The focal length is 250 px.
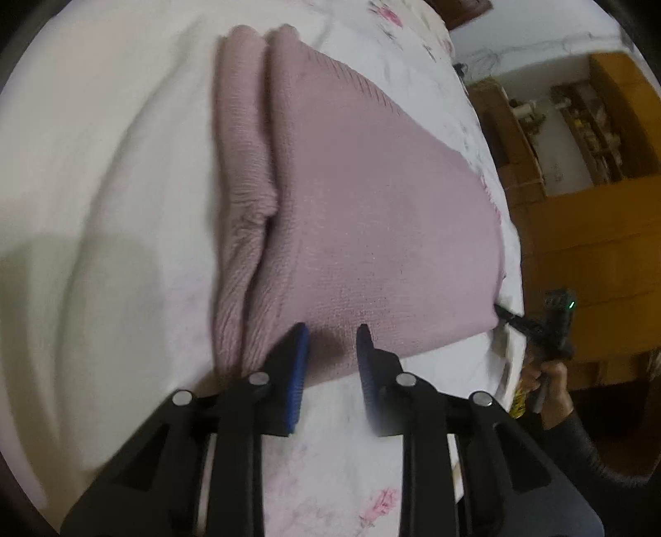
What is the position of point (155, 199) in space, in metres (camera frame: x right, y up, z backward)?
(-0.068, 0.027, -0.077)

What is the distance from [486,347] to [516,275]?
1.140ft

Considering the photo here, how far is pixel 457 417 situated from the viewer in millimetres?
59

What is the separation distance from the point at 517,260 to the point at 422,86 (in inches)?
20.40

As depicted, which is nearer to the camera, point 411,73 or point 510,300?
point 411,73

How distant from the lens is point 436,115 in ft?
1.152

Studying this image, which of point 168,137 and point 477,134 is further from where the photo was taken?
point 477,134

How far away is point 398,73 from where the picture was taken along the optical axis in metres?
0.294

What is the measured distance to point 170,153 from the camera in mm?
78

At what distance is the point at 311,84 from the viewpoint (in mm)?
140

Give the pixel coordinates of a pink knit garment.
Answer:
(372,206)

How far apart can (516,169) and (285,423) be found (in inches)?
82.85

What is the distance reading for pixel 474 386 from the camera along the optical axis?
26.6 cm

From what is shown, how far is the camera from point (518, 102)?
1.418m

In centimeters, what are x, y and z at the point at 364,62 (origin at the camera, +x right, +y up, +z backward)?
(3.9, 25.1, -22.5)

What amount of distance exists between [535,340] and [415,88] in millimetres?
498

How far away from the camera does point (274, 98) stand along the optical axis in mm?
113

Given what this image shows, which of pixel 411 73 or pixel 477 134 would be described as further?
pixel 477 134
